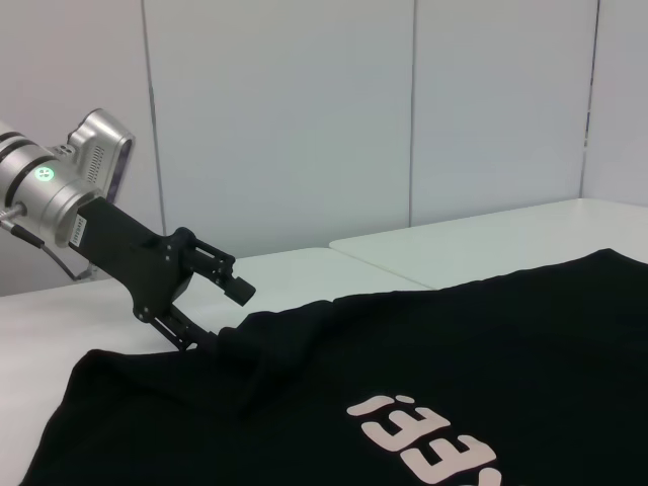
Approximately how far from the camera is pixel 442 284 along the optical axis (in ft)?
2.35

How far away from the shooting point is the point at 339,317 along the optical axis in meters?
0.59

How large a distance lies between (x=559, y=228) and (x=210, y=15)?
2.026 feet

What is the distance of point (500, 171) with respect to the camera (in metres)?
1.11

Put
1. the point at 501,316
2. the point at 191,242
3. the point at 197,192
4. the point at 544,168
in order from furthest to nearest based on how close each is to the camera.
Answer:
the point at 544,168
the point at 197,192
the point at 501,316
the point at 191,242

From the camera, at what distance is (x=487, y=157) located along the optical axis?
109.3cm

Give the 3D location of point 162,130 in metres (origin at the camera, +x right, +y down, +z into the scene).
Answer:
(-0.224, -0.153, 0.824)

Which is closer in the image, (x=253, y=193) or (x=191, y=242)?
(x=191, y=242)

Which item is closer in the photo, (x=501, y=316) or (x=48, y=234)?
(x=48, y=234)

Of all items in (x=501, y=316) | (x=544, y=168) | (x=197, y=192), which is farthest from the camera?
(x=544, y=168)

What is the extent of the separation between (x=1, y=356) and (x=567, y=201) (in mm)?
1024

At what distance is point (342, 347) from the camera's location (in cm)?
53.5

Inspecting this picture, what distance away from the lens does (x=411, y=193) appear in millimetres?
1032

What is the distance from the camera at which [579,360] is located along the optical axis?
1.657ft

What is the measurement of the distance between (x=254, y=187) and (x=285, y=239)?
9.5 cm

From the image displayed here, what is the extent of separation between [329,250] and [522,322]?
351 millimetres

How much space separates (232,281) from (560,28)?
2.881 ft

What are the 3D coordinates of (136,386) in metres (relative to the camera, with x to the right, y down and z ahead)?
(-0.146, 0.107, 0.464)

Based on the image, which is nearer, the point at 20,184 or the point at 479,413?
the point at 479,413

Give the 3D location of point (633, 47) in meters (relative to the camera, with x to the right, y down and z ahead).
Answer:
(0.538, -0.350, 1.099)

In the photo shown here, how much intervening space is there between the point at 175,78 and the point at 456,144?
485 mm

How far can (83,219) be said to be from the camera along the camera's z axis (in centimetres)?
52.1

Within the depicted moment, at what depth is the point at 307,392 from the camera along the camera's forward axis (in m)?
0.46
